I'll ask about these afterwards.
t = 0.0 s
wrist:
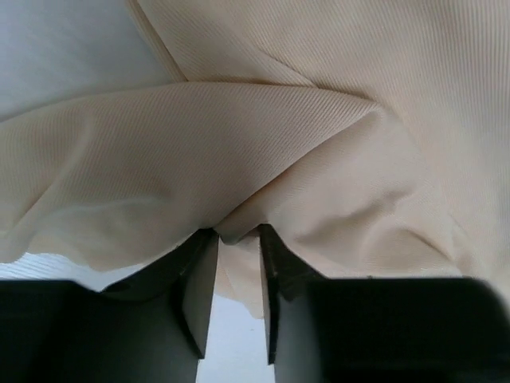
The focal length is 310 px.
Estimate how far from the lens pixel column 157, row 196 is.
about 4.8 inches
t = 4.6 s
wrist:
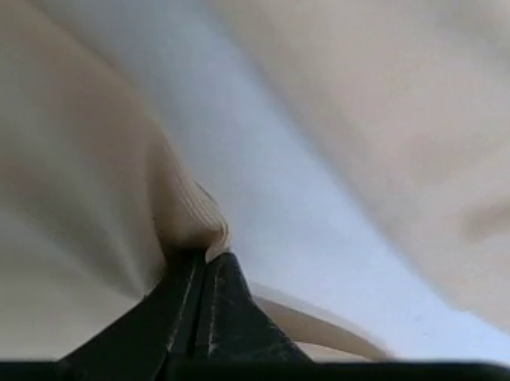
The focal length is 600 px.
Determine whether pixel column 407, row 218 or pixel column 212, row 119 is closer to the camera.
pixel column 212, row 119
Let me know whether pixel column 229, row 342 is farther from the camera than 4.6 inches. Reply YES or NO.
NO
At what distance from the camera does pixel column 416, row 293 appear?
about 6.8 inches
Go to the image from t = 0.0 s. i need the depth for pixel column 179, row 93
about 4.0 inches
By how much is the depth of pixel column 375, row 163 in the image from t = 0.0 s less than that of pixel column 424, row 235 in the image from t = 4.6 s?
0.9 inches
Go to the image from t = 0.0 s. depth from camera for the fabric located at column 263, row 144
about 4.4 inches
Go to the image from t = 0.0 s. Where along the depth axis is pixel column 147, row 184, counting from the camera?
about 4.7 inches
